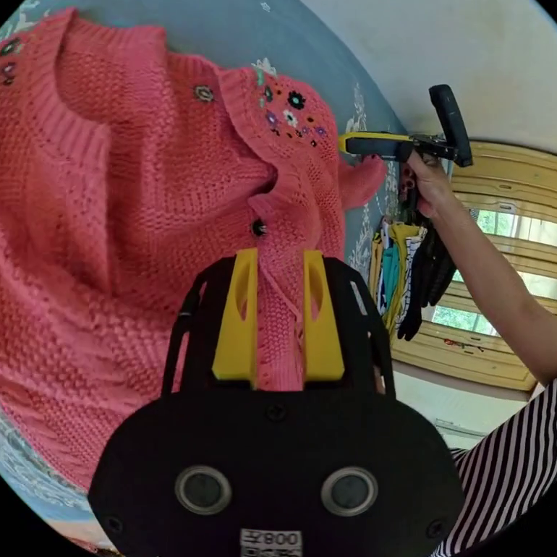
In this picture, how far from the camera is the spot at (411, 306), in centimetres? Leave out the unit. 53.1
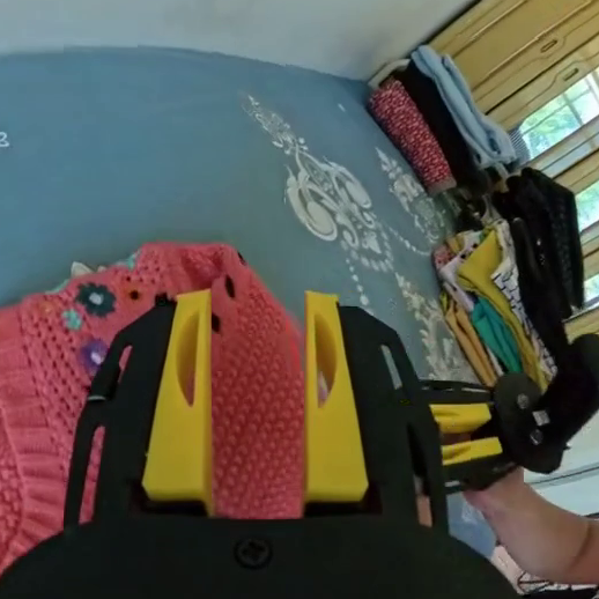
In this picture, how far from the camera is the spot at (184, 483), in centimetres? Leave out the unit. 5.9
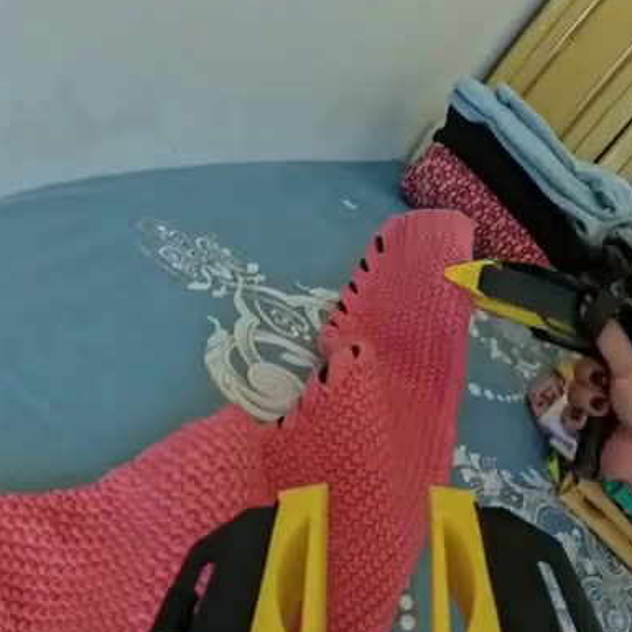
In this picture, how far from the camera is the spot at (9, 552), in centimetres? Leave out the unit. 14.5
